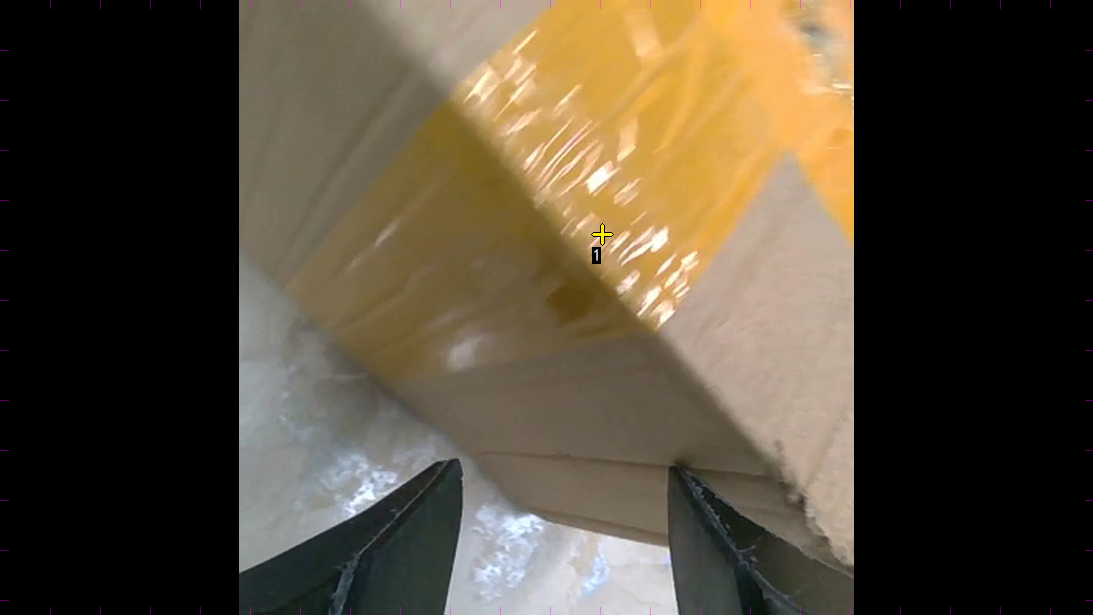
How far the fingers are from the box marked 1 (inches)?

2.8

